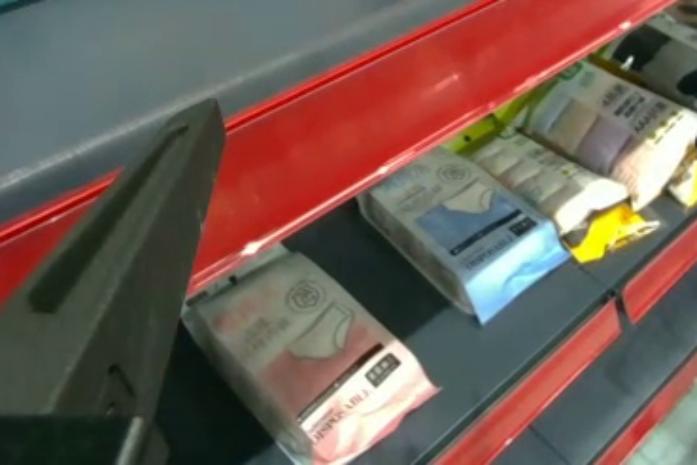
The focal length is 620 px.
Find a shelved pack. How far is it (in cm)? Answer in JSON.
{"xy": [329, 380], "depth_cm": 50.7}
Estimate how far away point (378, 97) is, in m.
0.205
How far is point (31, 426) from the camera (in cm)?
6.4
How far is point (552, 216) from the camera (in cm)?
63.0
